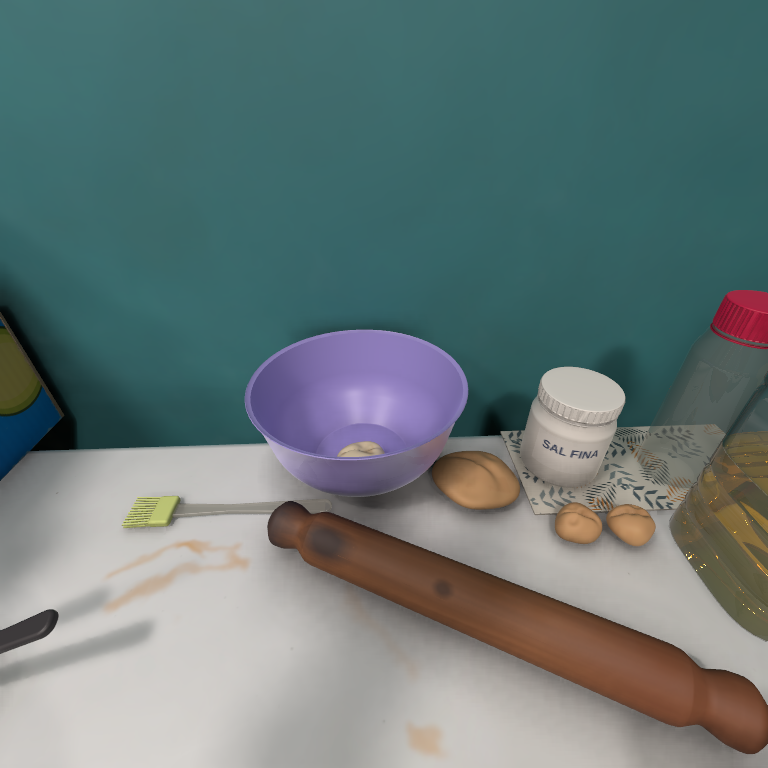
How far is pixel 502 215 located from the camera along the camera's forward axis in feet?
1.430

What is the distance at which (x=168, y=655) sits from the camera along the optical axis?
0.987 feet

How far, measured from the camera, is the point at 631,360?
55.4cm

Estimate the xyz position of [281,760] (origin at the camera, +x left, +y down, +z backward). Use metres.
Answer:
(0.066, 0.241, -0.252)

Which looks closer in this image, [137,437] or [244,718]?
[244,718]

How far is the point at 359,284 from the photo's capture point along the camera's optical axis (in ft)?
1.559

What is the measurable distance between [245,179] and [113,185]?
0.445 ft

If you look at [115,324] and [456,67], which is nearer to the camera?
[456,67]

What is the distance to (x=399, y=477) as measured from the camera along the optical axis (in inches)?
14.11

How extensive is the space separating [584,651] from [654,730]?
2.76 inches

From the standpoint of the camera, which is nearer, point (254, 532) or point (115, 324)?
point (254, 532)

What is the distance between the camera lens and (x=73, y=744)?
25.9cm

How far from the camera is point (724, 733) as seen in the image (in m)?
0.240

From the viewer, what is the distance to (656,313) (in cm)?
51.3

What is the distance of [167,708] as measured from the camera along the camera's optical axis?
0.900 ft

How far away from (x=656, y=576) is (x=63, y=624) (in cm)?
50.3

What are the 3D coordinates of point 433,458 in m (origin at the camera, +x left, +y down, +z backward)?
(-0.048, 0.072, -0.380)

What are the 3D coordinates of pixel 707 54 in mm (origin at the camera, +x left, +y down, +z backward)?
(-298, -303, -362)

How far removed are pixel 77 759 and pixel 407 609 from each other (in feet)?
0.773

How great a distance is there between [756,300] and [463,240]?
27.0 cm

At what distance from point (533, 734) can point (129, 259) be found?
57.2 cm

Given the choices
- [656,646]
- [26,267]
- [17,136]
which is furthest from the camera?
[26,267]

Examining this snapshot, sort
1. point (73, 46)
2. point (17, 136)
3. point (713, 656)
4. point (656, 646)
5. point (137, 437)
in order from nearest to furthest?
point (656, 646), point (713, 656), point (73, 46), point (17, 136), point (137, 437)
